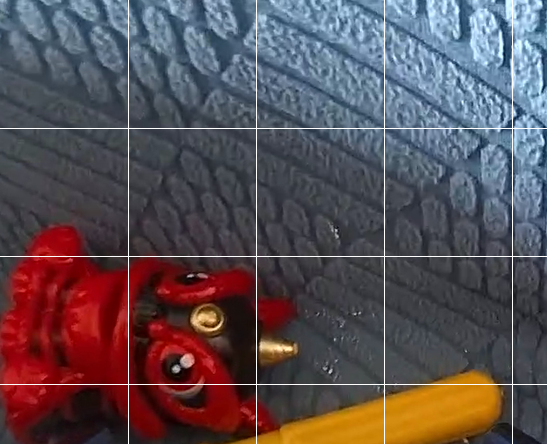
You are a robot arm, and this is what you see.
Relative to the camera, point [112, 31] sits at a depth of 5.5 inches.
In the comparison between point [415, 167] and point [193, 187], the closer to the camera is point [415, 167].
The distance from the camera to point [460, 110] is 5.1 inches.
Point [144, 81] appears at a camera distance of 5.9 inches.
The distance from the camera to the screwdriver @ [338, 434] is 6.3 inches.
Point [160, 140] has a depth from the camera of 6.4 inches.
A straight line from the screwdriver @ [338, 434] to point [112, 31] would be 4.9 inches long.
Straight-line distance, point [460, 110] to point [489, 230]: 1.5 inches.
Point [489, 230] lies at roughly 5.9 inches from the camera.
